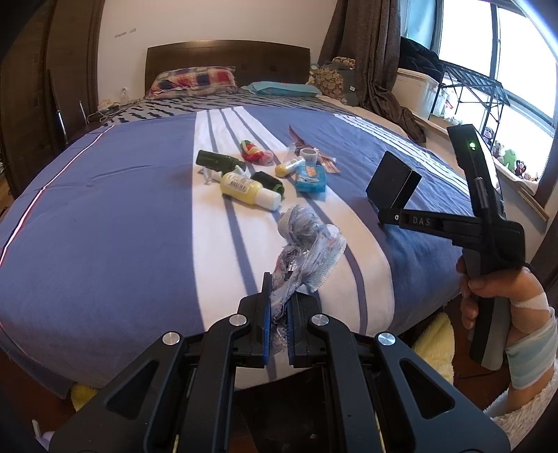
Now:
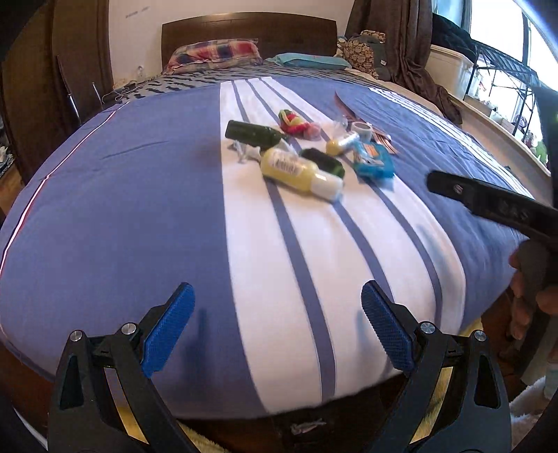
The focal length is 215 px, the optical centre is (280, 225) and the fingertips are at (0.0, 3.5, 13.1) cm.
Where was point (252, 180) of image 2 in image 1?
[214, 197]
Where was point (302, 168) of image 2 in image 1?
[249, 187]
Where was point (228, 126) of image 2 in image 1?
[198, 155]
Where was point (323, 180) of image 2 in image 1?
[264, 195]
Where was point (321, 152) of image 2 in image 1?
[267, 175]
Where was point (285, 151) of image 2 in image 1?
[239, 174]
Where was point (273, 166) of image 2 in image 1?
[228, 186]
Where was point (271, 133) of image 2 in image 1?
[230, 161]
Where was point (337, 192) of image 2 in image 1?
[275, 204]
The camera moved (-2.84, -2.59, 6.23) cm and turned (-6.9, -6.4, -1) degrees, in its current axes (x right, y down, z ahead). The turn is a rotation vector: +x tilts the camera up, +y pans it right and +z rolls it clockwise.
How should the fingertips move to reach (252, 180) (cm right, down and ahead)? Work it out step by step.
Match in image 1: (214, 197)
Lens distortion: too large to triangulate
Depth ≈ 21.7 cm
Right of the camera = (x - centre x) × depth / focal length = (252 - 280) × 21.7 / 215 = -2.8 cm
Down from the camera = (y - centre y) × depth / focal length = (180 - 225) × 21.7 / 215 = -4.5 cm
Offset = (right, down, depth) - fingertips = (-2.8, -4.5, 21.7) - (0.0, 3.5, 13.1) = (-2.8, -8.0, 8.6) cm
Between the fingers? no
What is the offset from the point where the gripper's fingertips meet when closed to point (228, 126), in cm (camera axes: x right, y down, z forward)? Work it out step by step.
Match in image 1: (198, 155)
Lens distortion: too large to triangulate
Depth ≈ 25.0 cm
Right of the camera ≈ -6.6 cm
Down from the camera ≈ -12.7 cm
Offset = (right, down, depth) - fingertips = (-6.6, -12.7, 25.0) - (0.0, 3.5, 13.1) = (-6.6, -16.2, 11.9) cm
Between the fingers? no
